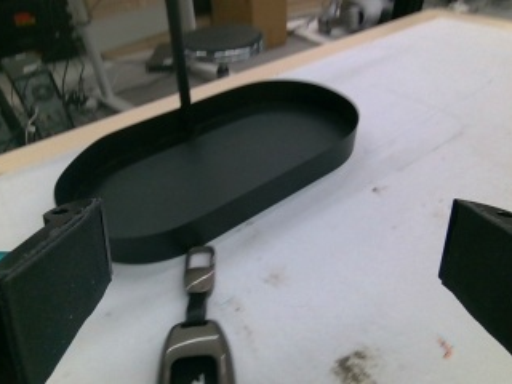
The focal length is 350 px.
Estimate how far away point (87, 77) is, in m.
2.104
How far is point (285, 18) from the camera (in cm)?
227.0
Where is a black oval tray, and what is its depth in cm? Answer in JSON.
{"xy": [186, 172], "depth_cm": 33.8}
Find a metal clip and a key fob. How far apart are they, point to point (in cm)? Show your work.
Metal clip: at (199, 276), depth ≈ 24.0 cm
Key fob: at (196, 364), depth ≈ 18.5 cm
Gap across the image ≈ 3.4 cm
Depth gap = 24.0 - 18.5 = 5.5 cm
Straight-line distance = √(gap across the image² + depth gap²) = √(3.4² + 5.5²) = 6.5 cm
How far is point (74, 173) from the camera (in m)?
0.310
